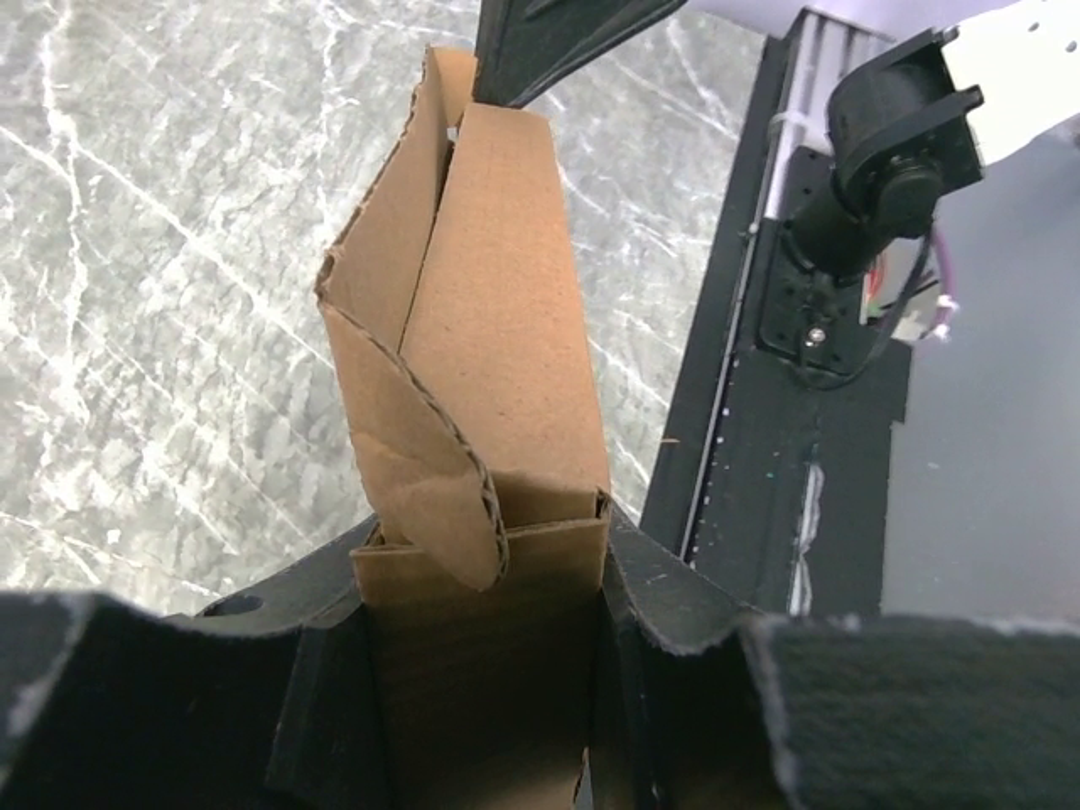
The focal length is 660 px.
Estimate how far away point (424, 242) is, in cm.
12.3
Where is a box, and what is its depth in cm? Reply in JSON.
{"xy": [448, 291], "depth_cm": 11.1}
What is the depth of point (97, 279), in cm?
38.1
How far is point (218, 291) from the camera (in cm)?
39.2
